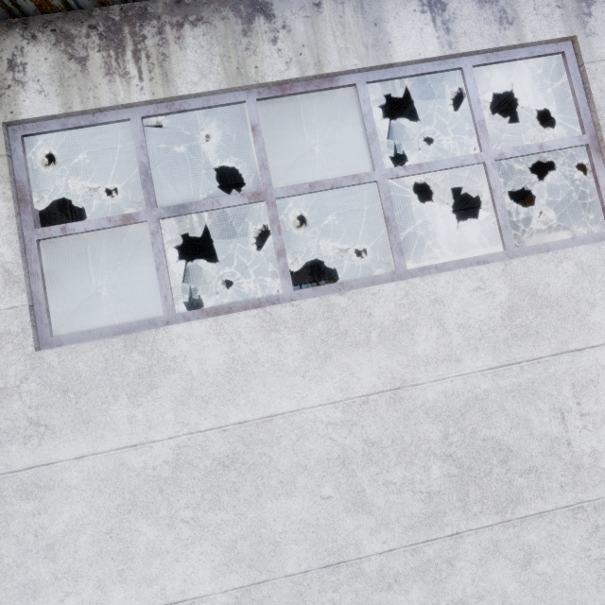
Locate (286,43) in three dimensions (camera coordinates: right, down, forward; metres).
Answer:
(-0.15, -2.50, 2.91)

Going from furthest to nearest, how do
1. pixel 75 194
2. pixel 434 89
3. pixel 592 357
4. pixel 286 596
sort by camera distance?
1. pixel 75 194
2. pixel 434 89
3. pixel 592 357
4. pixel 286 596

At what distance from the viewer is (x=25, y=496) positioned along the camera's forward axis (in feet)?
8.34

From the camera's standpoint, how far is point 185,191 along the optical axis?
25.2ft

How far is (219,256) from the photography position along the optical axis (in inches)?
571

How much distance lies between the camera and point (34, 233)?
2746mm

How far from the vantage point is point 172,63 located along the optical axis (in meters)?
2.85

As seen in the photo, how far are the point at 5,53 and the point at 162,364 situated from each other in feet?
10.5

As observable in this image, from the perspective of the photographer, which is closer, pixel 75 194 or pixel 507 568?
pixel 507 568

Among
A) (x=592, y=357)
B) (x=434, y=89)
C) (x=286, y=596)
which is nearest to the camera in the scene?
(x=286, y=596)

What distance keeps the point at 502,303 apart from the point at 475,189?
1237 centimetres

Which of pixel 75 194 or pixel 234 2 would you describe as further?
pixel 75 194

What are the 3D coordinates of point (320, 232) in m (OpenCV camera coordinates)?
(0.85, -3.26, 14.02)

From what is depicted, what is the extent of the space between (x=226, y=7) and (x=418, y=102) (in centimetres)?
402

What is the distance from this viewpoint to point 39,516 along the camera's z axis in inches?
99.8

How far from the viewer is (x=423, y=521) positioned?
2.67m

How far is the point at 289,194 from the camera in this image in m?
2.88

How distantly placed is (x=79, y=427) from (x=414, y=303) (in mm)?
3138

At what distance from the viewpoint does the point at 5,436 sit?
2564mm

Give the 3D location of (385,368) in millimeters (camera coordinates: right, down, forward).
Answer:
(751, 596, 2746)

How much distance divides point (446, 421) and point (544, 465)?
99cm

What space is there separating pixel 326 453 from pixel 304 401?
0.49m

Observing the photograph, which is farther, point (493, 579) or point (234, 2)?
point (234, 2)
